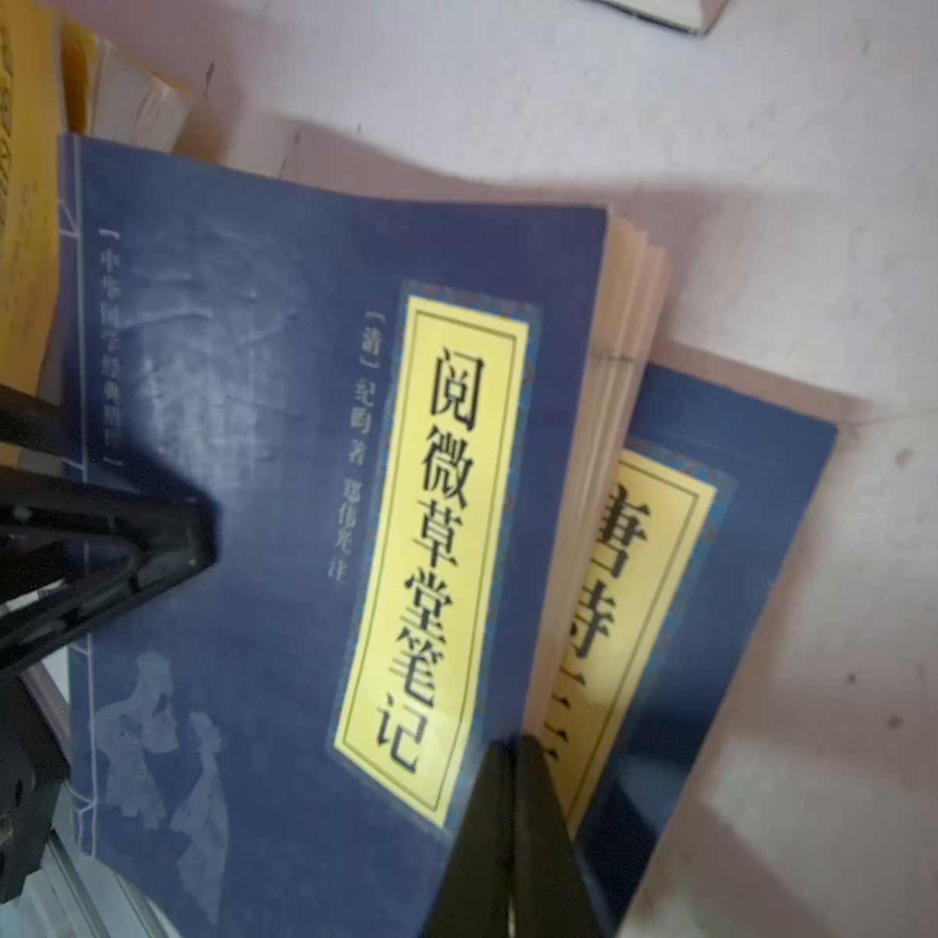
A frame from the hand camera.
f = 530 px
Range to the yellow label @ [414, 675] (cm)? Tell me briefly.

In this image, the depth of the yellow label @ [414, 675] is roughly 10.5 cm.

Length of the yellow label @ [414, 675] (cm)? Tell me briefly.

End to end, the yellow label @ [414, 675] spans about 9.3 cm.

